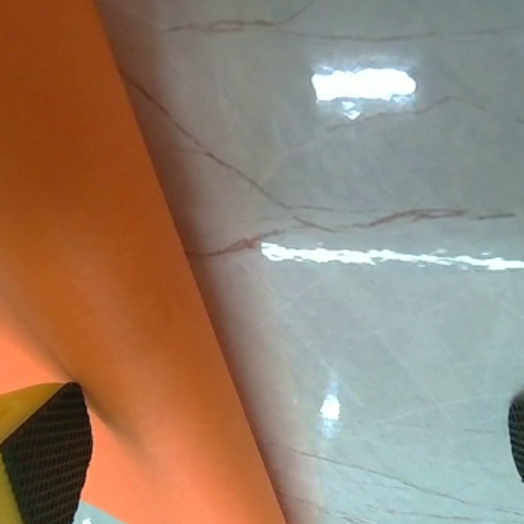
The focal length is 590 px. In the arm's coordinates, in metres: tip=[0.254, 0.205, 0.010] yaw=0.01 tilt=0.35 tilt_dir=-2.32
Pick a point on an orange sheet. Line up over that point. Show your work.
Orange sheet: pixel (0, 232)
Where the gripper would land: (315, 381)
Offset right in the picture ≈ -0.040 m
Offset up in the picture ≈ 0.034 m
Picture right, in the arm's axes = (cos(yaw), sin(yaw)) = (cos(0.01), sin(0.01)) = (1.000, 0.010)
Picture up, in the arm's axes = (-sin(yaw), cos(yaw)) = (-0.010, 1.000)
Move = offset right × picture right + offset up × picture up = -0.040 × (1.000, 0.010) + 0.034 × (-0.010, 1.000) = (-0.040, 0.034) m
Goal = tip + move = (0.254, 0.205) + (-0.040, 0.034) = (0.214, 0.239) m
Distance to move = √((-0.040)² + 0.034²) = 0.052 m
Lined up to begin with (within 0.02 m)? 0.052 ≥ 0.02, so no
